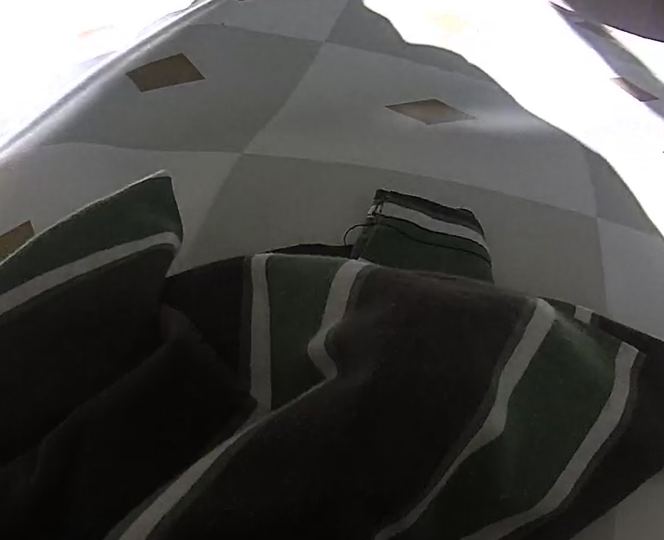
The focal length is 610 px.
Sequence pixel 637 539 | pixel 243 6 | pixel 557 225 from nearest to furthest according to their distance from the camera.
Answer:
pixel 637 539 → pixel 557 225 → pixel 243 6

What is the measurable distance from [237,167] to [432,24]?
0.961ft

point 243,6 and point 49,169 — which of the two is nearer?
point 49,169

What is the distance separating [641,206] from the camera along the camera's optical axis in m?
0.281

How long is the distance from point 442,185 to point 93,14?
1.552 feet

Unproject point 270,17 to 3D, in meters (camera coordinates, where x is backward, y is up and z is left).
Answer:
(-0.459, 0.205, 0.042)

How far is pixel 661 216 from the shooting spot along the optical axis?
10.92 inches

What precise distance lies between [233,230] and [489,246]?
106mm

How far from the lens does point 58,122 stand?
0.328 meters

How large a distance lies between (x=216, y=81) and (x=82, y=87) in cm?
9.2

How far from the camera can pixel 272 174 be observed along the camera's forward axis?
27.7 centimetres

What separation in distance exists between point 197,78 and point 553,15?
17.37 inches

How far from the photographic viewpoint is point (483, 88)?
401mm

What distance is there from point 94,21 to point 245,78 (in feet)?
0.960

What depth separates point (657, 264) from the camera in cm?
25.3

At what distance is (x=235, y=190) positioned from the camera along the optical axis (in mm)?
267

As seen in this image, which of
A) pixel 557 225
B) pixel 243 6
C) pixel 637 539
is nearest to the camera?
pixel 637 539

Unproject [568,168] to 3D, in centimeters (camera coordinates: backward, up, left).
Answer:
(-29.7, 5.7, -12.2)

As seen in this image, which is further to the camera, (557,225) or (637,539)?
(557,225)

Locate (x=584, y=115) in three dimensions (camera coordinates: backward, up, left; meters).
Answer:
(-0.378, 0.110, -0.169)

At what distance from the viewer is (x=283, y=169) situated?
0.920 feet

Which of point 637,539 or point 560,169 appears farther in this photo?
point 560,169

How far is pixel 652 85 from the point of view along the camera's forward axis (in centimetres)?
51.1
